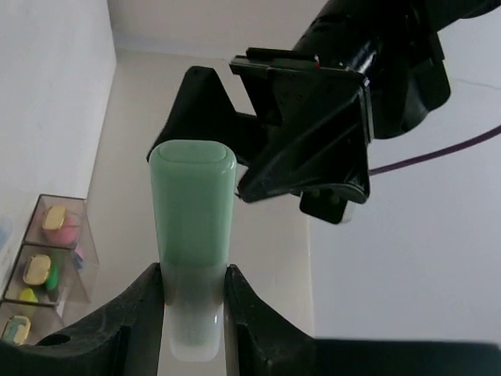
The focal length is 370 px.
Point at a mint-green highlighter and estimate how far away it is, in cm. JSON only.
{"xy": [192, 171], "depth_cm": 10.6}
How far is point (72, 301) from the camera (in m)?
0.668
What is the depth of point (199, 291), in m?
0.140
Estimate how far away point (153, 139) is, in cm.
84.9
